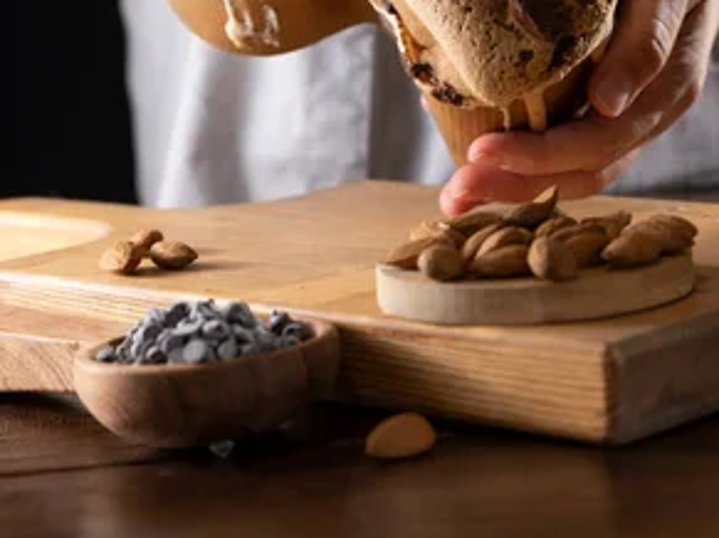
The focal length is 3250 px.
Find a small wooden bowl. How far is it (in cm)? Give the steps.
Location: (208, 391)
Edges: (85, 405), (334, 376)
Span in the image = sqrt((334 - 85)**2 + (405 - 376)**2) = 251 px
Physical span ~ 8.2 cm
Depth = focal length * physical span / span in the image = 3250 * 8.2 / 251 = 106.2 cm
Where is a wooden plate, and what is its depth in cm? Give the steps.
Location: (532, 294)
Edges: (379, 302), (693, 287)
Span in the image = sqrt((693 - 379)**2 + (302 - 287)**2) = 314 px
Physical span ~ 10.9 cm
Depth = focal length * physical span / span in the image = 3250 * 10.9 / 314 = 112.8 cm
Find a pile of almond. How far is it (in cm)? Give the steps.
Location: (539, 243)
Edges: (389, 255), (695, 235)
Span in the image = sqrt((695 - 389)**2 + (255 - 235)**2) = 307 px
Physical span ~ 10.8 cm
Depth = focal length * physical span / span in the image = 3250 * 10.8 / 307 = 114.3 cm
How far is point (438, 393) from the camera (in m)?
1.106
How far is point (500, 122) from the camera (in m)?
1.199
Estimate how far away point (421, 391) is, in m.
1.109
